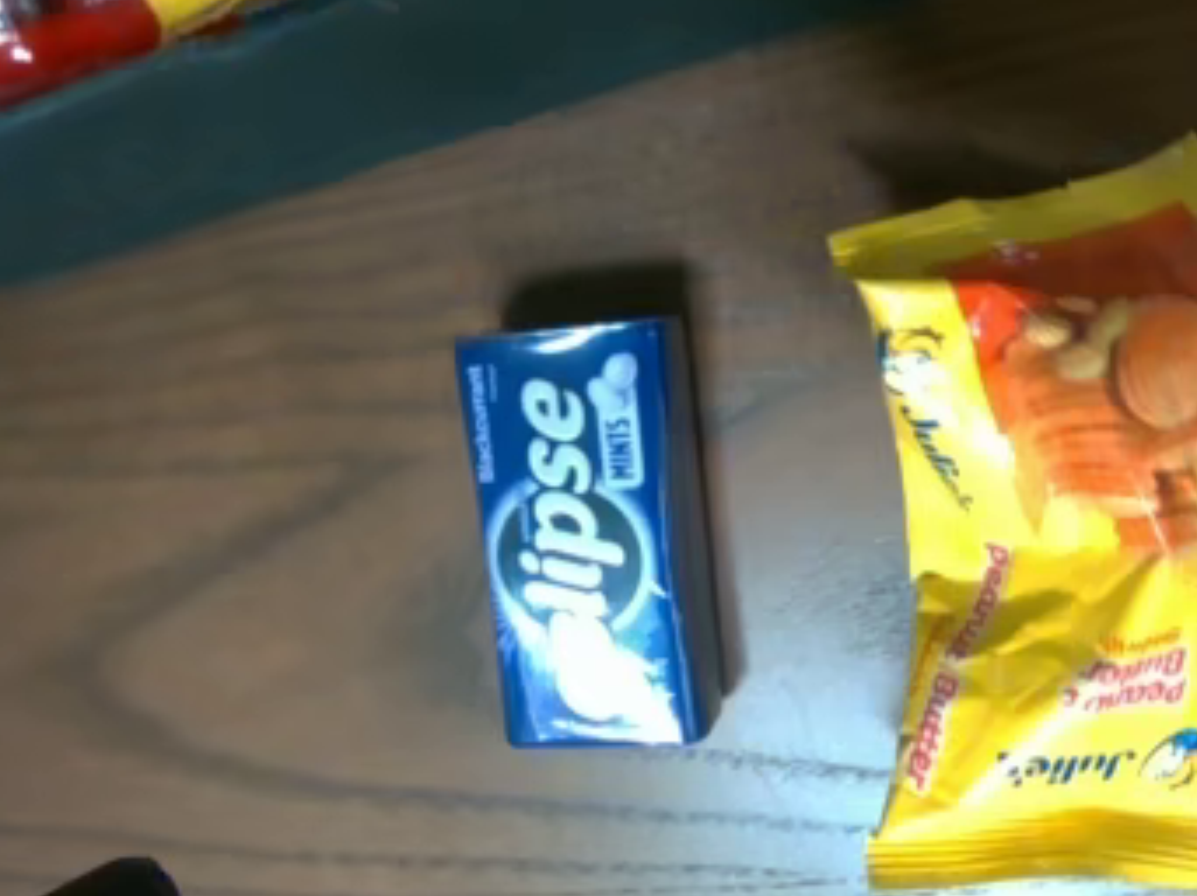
Put a dot at the midpoint of the dark blue snack packet @ 575,393 and the peanut-butter packet @ 1051,299: is the peanut-butter packet @ 1051,299 to the dot's left or right?
=> right
Suppose wrapping paper unrolled sideways across the frame reached the peanut-butter packet @ 1051,299 first and the dark blue snack packet @ 575,393 second. Which edge, left or right, did it start at?
=> right
